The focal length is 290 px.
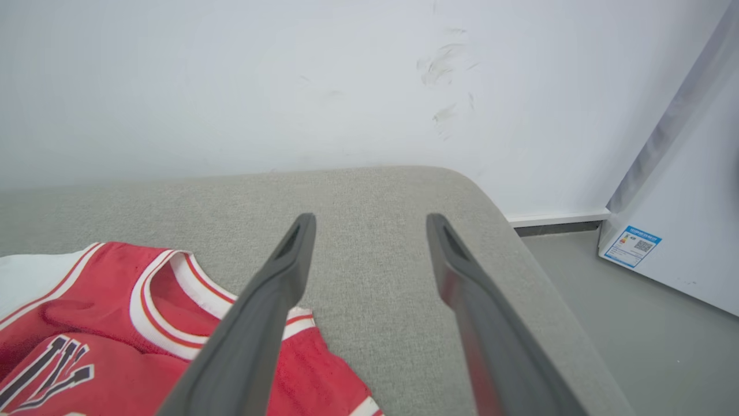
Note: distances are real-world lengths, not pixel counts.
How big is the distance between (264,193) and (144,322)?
0.654 ft

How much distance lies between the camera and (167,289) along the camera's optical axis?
243mm

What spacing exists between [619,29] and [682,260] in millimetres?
542

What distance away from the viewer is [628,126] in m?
0.625

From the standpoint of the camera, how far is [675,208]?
58.2cm

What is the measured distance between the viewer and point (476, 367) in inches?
2.63

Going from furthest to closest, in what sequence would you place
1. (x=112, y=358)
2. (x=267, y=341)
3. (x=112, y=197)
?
(x=112, y=197), (x=112, y=358), (x=267, y=341)

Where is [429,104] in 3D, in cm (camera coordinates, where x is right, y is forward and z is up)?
(11.5, 53.4, 19.2)

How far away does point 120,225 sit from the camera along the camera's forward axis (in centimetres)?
31.4

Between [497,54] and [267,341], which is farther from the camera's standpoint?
[497,54]

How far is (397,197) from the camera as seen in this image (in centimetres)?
37.2

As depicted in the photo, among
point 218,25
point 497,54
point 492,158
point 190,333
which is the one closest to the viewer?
point 190,333

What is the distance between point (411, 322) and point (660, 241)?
75.8 cm

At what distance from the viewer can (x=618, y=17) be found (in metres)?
0.472

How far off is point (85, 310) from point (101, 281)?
0.037 meters

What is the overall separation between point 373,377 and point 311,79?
455 millimetres

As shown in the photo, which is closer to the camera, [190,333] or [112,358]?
[112,358]

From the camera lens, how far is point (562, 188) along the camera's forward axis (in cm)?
72.0

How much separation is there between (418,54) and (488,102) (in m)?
0.172

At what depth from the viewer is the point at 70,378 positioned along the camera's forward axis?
0.149 meters

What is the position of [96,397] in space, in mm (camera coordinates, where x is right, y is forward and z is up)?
(-150, 144, -106)

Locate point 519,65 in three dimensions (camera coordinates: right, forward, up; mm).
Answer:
(277, 508, 257)

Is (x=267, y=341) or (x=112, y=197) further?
(x=112, y=197)
